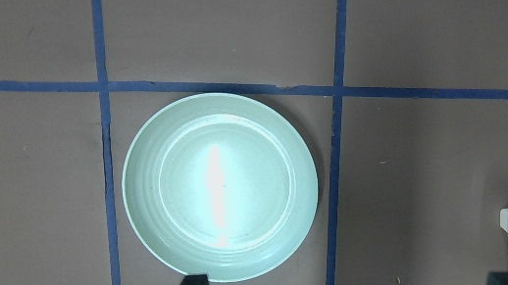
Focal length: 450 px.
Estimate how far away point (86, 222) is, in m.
0.49
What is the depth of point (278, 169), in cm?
48.0
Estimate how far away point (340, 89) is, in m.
0.47
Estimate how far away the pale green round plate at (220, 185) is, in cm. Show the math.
True size ≈ 20.6 cm
Edges: (124, 161), (315, 212)
Apparent size = √((315 − 124)² + (212 − 161)²) = 198 px
Distance from the camera = focal length × true size / apparent size = 450 × 20.6 / 198 = 46.8 cm
